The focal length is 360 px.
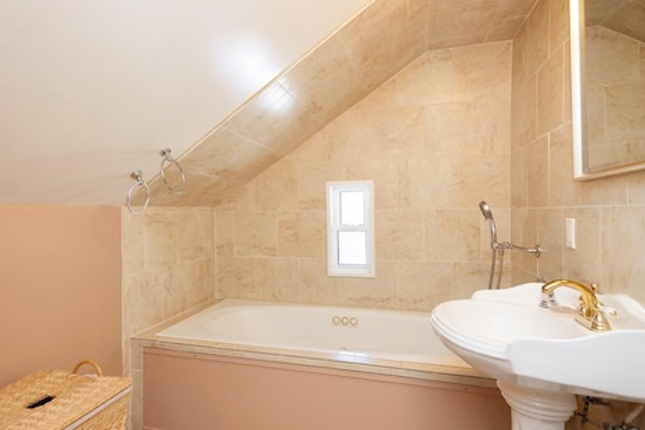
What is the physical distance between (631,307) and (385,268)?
1.62 m

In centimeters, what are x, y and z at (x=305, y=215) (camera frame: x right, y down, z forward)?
(-15, 0, 280)

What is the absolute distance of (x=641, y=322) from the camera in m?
1.08

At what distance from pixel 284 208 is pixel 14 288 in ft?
5.78

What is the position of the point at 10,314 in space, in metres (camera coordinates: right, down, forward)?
(-1.31, 0.42, 1.42)

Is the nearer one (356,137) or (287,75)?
(287,75)

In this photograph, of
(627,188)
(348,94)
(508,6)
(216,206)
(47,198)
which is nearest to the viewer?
(627,188)

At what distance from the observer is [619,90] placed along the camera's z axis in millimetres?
1245

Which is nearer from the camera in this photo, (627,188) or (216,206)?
(627,188)

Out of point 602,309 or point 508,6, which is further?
point 508,6

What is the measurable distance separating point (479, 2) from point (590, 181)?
115 centimetres

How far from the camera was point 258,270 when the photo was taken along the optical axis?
9.53 ft

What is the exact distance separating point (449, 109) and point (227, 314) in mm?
2136

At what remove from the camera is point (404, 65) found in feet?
8.52

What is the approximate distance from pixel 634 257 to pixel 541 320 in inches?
14.2

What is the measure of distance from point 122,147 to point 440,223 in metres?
2.04

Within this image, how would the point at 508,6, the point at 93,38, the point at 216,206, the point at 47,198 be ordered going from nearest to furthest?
the point at 93,38 → the point at 47,198 → the point at 508,6 → the point at 216,206

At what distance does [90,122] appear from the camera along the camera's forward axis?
1.25 m

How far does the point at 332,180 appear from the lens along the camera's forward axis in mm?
2749

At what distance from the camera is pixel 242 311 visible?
2.70 m

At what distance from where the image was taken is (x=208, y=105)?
164 cm

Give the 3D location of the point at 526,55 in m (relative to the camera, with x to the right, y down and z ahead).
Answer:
(1.16, -0.92, 2.20)

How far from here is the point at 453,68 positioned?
8.42ft
